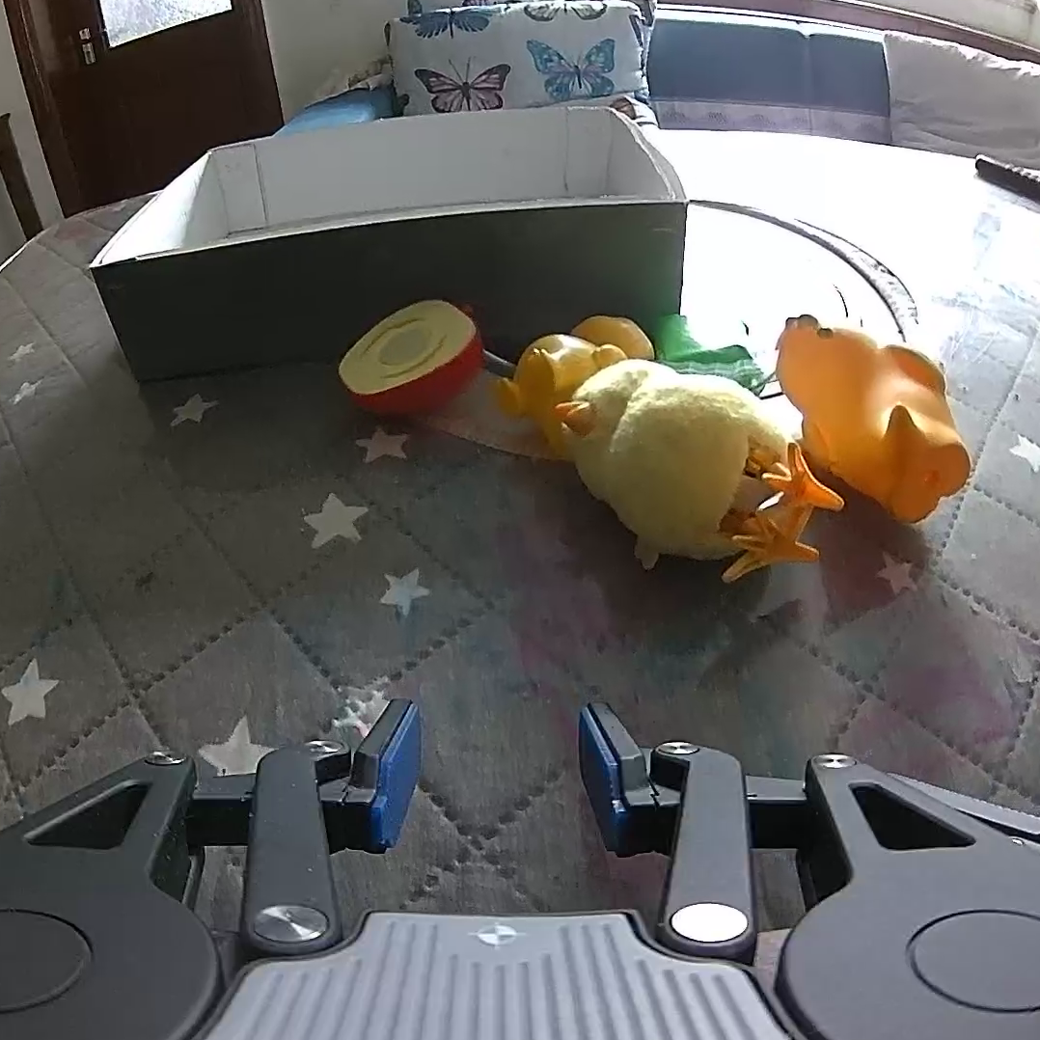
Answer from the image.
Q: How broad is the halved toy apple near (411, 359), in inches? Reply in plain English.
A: The span of the halved toy apple near (411, 359) from edge to edge is 2.2 inches.
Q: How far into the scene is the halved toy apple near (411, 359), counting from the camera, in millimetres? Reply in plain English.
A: Relative to the camera, the halved toy apple near (411, 359) sits at a depth of 270 millimetres.
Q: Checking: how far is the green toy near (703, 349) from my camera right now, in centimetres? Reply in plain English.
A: Seen from the camera, the green toy near (703, 349) lies at a depth of 26.3 centimetres.
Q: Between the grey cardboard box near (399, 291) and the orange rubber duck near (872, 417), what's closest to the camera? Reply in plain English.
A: From the camera's viewpoint, the closer of the grey cardboard box near (399, 291) and the orange rubber duck near (872, 417) is the orange rubber duck.
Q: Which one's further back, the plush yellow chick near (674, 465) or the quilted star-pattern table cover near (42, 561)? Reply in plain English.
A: Between the plush yellow chick near (674, 465) and the quilted star-pattern table cover near (42, 561), the greater distance from the camera belongs to the quilted star-pattern table cover.
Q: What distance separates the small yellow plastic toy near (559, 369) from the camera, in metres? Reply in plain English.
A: The z-distance from the camera to the small yellow plastic toy near (559, 369) is 0.237 metres.
